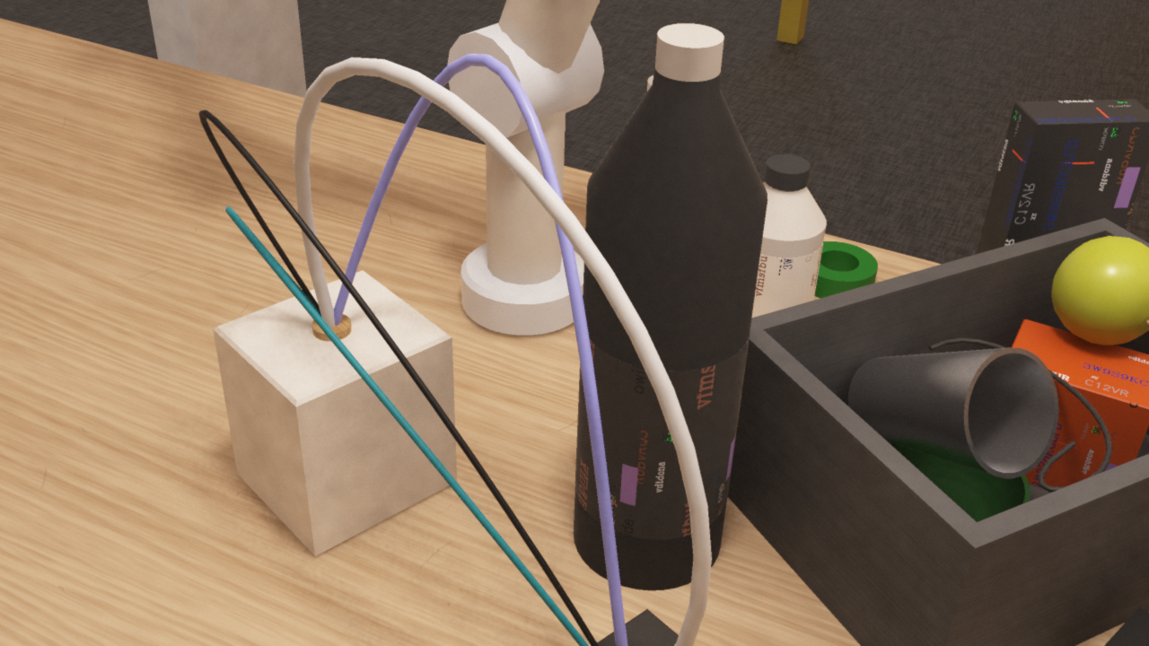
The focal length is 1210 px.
Q: Need depth of the cup at pixel [939, 402] from the camera.
A: 661 mm.
Q: Roughly how much farther back than the bottle at pixel [689, 301] is the surface at [1030, 423]?
A: 113 mm.
Q: What's the distance to the surface at [653, 159] from the camera position?
A: 551 mm.
Q: How far is the surface at [832, 303] from me, looking through this camera?
A: 715 mm.
Q: What's the depth of the surface at [873, 575] in this frame?
A: 627 mm.
Q: How long would a straight line from the cup at pixel [939, 402] to the bottle at pixel [689, 301] be?
A: 179 mm.
Q: Tell me if the surface at [680, 442] is nearer to the camera than 200 mm. Write 1 for yes and 0 for no.
A: 0
